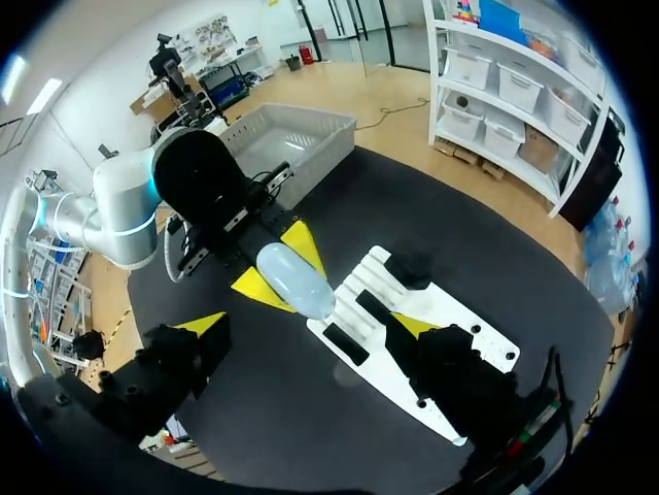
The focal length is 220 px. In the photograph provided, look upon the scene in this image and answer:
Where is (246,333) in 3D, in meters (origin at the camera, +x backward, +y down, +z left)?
(-0.310, 0.146, 0.110)

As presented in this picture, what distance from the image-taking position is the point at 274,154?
52.3 cm

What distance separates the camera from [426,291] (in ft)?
0.88

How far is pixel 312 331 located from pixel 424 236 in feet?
0.73

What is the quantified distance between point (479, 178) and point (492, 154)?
0.22 meters

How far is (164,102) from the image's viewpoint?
1.98m

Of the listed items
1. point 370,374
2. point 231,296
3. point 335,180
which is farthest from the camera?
point 335,180

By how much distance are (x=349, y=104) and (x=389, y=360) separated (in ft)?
7.81

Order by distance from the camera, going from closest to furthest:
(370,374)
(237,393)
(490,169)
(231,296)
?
(370,374), (237,393), (231,296), (490,169)

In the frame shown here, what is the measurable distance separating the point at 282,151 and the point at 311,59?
14.169 ft

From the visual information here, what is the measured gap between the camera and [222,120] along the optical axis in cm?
184.4

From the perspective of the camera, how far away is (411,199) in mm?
354

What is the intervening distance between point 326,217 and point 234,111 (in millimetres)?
3275

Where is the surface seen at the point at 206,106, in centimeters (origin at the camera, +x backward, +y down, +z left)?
(-250.7, -200.7, 164.5)

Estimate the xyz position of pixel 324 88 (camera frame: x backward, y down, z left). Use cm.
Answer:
(-236.3, -200.9, -11.2)

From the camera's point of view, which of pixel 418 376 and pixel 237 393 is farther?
pixel 237 393

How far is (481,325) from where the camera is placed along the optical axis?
21.9cm

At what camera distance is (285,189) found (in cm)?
36.2

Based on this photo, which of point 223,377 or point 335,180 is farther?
point 335,180

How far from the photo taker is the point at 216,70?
2.53 meters

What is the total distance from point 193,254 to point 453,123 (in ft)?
5.44

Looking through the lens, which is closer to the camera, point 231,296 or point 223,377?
point 223,377

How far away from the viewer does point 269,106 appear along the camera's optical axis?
538 millimetres
